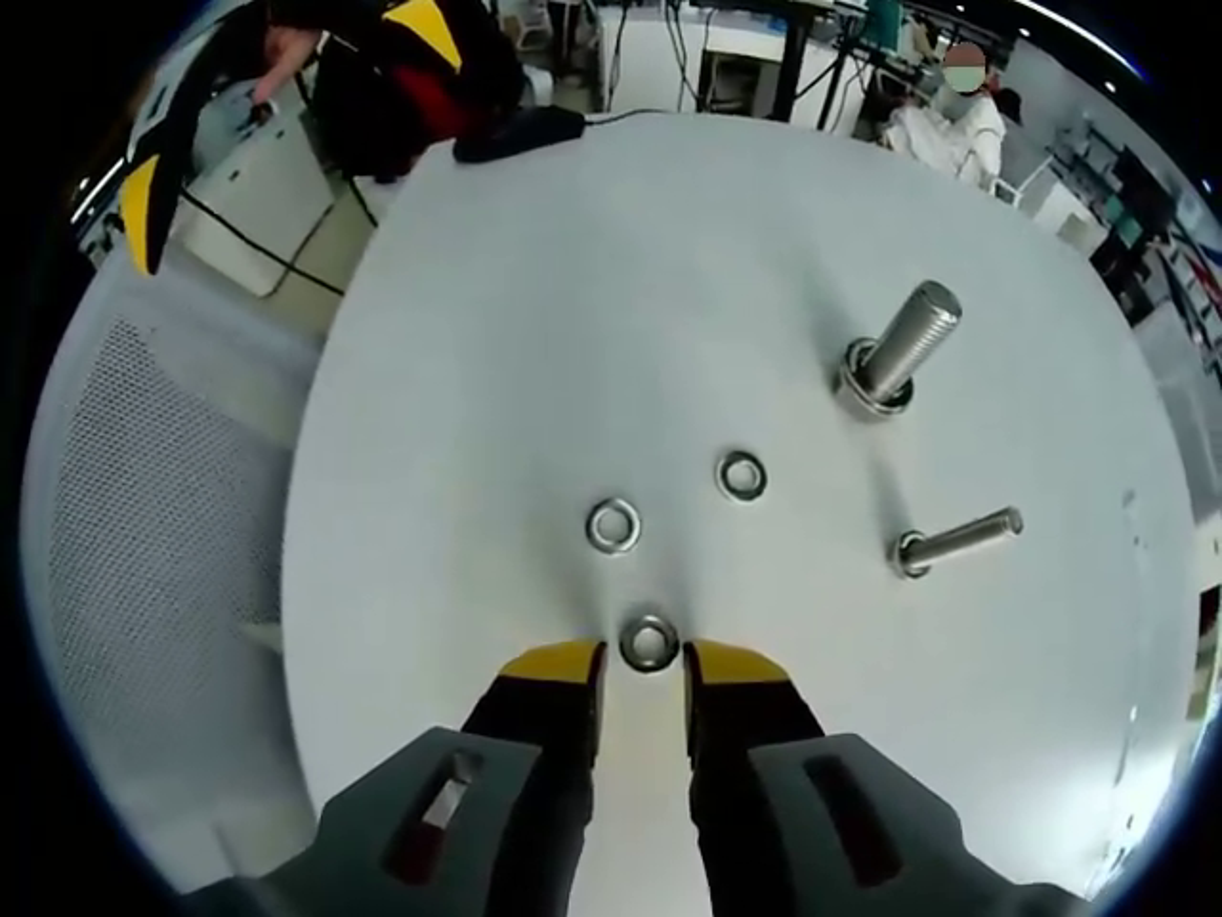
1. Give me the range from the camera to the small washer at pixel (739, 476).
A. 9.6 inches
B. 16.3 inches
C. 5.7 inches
C
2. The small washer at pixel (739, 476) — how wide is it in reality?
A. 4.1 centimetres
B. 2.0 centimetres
B
